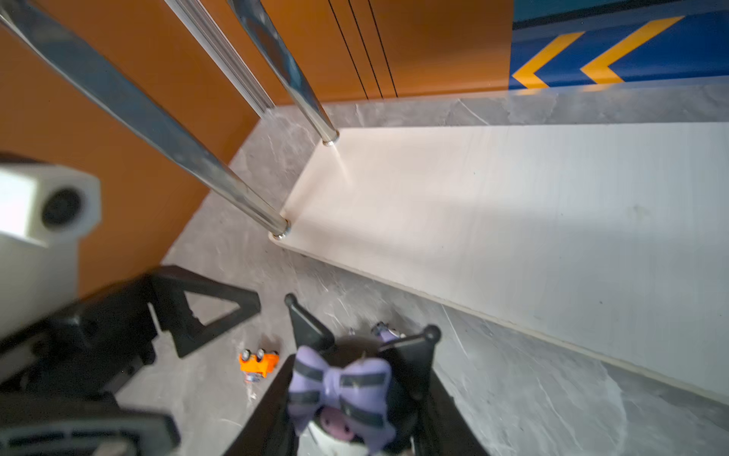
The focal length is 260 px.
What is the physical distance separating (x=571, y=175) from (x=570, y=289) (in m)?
0.101

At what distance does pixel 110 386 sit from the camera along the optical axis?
0.156 m

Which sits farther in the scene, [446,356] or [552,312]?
[446,356]

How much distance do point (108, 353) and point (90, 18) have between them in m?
0.604

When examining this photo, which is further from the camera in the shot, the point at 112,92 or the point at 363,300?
the point at 363,300

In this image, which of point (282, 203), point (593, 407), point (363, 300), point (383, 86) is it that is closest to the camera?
point (593, 407)

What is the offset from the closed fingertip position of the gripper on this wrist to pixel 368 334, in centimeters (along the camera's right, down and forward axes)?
(1.6, 7.6, 21.1)

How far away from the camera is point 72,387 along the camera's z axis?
0.442 feet

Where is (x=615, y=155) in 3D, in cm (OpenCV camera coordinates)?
(22.9, -5.3, 22.5)

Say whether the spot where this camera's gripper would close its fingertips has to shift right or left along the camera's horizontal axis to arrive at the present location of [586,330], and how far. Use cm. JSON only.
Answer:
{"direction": "right", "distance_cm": 16.3}

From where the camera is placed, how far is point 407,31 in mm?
418

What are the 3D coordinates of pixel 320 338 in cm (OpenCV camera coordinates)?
(-1.2, 3.6, 8.4)

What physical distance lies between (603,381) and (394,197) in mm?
237

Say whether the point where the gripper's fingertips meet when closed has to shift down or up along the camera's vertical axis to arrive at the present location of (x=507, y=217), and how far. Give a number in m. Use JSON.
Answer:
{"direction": "up", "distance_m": 0.053}

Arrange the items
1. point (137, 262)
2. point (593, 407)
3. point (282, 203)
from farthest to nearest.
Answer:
point (137, 262), point (282, 203), point (593, 407)

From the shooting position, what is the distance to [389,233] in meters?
0.284

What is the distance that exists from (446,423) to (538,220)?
22.3 cm

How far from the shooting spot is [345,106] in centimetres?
56.0

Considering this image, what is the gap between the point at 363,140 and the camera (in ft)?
1.241

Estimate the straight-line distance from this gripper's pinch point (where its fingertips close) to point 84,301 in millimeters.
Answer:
169

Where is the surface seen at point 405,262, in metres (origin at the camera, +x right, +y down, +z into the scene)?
(0.050, 0.040, 0.260)

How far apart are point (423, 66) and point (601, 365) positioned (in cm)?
44.9

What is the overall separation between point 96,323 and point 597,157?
391mm

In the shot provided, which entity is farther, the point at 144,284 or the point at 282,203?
the point at 282,203

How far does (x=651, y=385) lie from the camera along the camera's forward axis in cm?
19.8

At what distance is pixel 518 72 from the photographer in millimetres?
395

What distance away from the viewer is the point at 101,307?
0.491 ft
